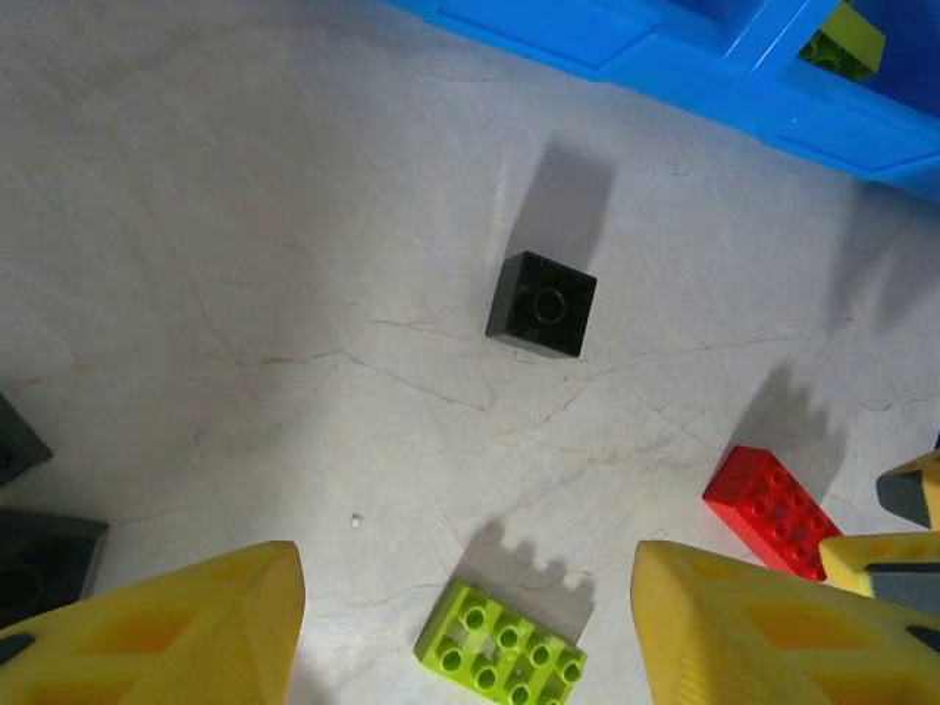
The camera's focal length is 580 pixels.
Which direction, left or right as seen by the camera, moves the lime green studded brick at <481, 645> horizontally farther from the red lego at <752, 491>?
left
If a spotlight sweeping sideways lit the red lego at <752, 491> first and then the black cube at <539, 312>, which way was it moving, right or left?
left
